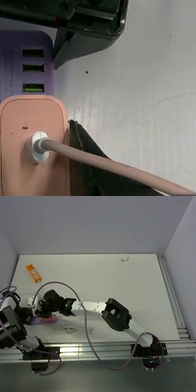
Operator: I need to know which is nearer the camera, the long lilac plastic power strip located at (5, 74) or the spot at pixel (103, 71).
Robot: the long lilac plastic power strip located at (5, 74)
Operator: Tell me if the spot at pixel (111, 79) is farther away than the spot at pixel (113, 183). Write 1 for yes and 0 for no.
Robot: 1
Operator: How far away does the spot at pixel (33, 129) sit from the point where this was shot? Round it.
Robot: around 14cm
